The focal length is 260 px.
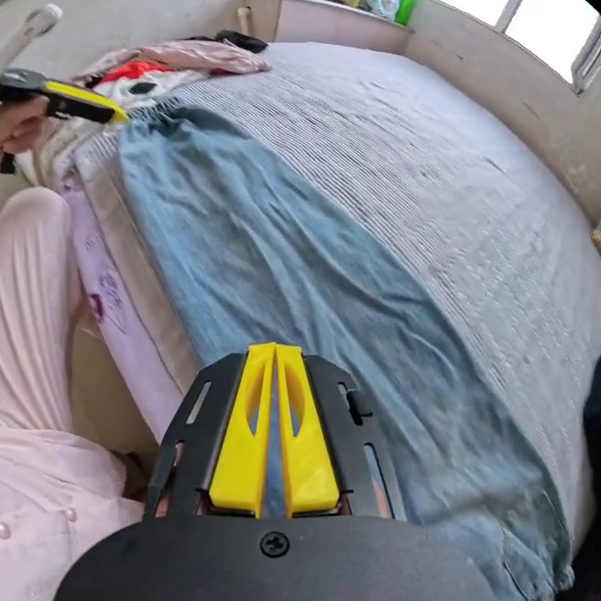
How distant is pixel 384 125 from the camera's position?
48.1 cm

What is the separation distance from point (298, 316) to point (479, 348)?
0.229 meters

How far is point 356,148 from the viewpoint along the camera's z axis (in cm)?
40.0

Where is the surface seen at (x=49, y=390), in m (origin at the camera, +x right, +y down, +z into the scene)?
(-0.308, 0.097, 0.208)

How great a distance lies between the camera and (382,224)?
1.043ft

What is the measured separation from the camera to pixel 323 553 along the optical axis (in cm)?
3.5

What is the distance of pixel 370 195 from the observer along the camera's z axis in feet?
1.123

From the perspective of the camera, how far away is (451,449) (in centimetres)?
19.0

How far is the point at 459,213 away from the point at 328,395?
0.440 m

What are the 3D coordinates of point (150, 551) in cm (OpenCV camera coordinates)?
(-3.0, 5.0, 3.0)

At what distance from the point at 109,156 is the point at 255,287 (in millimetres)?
326

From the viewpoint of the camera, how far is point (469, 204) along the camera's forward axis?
1.361 feet

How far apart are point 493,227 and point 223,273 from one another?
0.479 meters

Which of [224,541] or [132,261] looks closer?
[224,541]

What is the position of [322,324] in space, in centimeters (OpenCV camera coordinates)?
(1.8, 2.0, 21.7)

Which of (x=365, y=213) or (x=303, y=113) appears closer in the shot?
(x=365, y=213)

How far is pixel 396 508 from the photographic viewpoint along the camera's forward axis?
50 millimetres

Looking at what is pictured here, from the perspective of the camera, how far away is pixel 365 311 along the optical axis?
8.75 inches

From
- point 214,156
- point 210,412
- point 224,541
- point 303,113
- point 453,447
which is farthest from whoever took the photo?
point 303,113

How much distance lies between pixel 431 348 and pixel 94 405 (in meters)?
0.786

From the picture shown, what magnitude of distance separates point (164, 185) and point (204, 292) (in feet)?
0.548

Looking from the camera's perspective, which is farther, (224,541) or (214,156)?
(214,156)

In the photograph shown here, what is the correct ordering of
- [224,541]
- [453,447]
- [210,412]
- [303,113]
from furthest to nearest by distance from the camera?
[303,113] > [453,447] > [210,412] > [224,541]
